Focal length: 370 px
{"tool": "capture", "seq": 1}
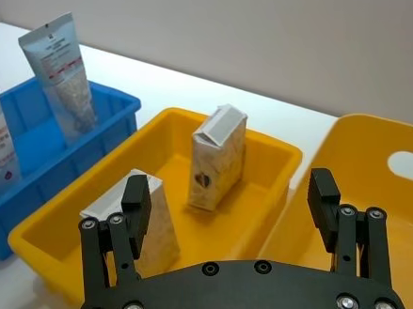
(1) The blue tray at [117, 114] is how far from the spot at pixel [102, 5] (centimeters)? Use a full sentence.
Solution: The 3D distance between the spot at pixel [102, 5] and the blue tray at [117, 114] comes to 36.5 centimetres.
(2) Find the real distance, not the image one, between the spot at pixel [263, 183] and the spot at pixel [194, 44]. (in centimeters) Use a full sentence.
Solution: The distance from the spot at pixel [263, 183] to the spot at pixel [194, 44] is 32.4 centimetres.
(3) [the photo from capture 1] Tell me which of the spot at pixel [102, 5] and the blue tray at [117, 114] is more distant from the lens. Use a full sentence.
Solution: From the camera's viewpoint, the farther of the spot at pixel [102, 5] and the blue tray at [117, 114] is the spot at pixel [102, 5].
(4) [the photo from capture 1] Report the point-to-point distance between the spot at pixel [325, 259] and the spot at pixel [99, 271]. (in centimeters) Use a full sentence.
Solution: The real-world distance between the spot at pixel [325, 259] and the spot at pixel [99, 271] is approximately 30.2 centimetres.
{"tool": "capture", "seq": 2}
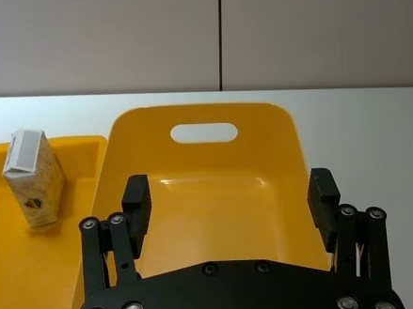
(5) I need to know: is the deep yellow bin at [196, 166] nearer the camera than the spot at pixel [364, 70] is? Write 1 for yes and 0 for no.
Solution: 1
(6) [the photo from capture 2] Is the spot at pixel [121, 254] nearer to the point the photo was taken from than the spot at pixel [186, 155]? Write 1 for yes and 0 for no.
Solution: 1
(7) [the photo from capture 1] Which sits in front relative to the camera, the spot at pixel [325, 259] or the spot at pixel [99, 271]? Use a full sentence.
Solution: Checking the spot at pixel [325, 259] against the spot at pixel [99, 271], the one with less depth is the spot at pixel [99, 271].
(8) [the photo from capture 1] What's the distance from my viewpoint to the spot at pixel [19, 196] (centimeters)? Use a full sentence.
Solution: The distance between the lens and the spot at pixel [19, 196] is 36.9 centimetres.
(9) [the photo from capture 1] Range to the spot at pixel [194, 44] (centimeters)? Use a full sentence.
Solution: Along the camera's viewing axis, the spot at pixel [194, 44] is 66.3 centimetres out.
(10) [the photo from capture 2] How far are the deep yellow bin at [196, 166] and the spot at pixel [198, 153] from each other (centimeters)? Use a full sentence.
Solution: distance from the deep yellow bin at [196, 166] to the spot at pixel [198, 153] is roughly 2.5 centimetres
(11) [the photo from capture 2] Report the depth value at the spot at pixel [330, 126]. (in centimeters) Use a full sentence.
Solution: The spot at pixel [330, 126] lies at roughly 59.4 centimetres from the camera.
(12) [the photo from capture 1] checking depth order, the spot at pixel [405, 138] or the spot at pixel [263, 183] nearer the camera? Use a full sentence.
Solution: Between the spot at pixel [405, 138] and the spot at pixel [263, 183], the one that comes first in depth is the spot at pixel [405, 138].
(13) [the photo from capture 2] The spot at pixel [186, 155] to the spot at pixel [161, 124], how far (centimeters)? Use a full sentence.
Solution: distance from the spot at pixel [186, 155] to the spot at pixel [161, 124] is roughly 6.5 centimetres
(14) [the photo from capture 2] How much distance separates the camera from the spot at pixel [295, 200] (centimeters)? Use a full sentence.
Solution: The range from the camera to the spot at pixel [295, 200] is 42.1 centimetres.
